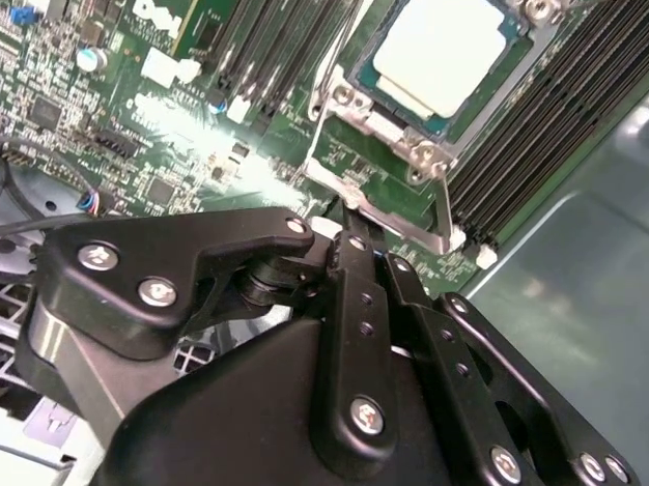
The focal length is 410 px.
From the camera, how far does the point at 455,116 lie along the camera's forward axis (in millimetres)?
180

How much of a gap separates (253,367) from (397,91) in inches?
5.52

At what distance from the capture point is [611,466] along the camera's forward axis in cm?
8.3

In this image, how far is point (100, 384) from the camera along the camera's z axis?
6.2 cm

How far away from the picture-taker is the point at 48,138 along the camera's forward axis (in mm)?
187

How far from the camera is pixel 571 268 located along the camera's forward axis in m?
0.175

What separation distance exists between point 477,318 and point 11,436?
18.7 cm

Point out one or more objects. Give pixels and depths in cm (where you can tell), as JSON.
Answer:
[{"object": "slender silvery locking lever", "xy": [410, 229]}, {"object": "thin silvery cpu cover", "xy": [360, 102], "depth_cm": 17.6}]

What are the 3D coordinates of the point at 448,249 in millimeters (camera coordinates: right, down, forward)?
(58, 3, 192)

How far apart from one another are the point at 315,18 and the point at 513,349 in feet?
0.465

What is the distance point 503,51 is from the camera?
0.548 feet

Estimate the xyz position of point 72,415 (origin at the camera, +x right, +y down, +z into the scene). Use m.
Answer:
(-0.111, 0.076, 0.179)

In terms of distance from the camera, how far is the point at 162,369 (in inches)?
2.71

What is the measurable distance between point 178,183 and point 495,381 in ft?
0.529

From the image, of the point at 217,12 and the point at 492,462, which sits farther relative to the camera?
the point at 217,12

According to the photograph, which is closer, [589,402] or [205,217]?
[205,217]

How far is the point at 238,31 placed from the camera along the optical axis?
0.538ft

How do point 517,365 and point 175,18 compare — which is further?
point 175,18
